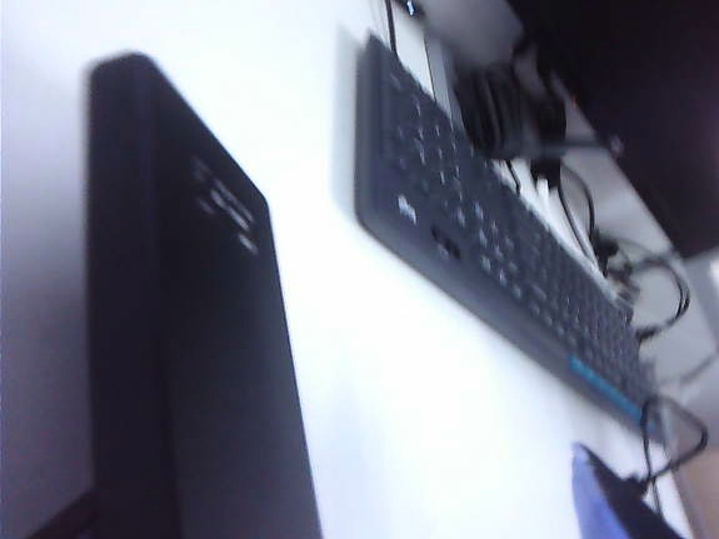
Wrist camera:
camera-to-keyboard at x=434, y=201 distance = 27 cm.
L/R of the keyboard at x=434, y=201 w.r.t. gripper = Right.
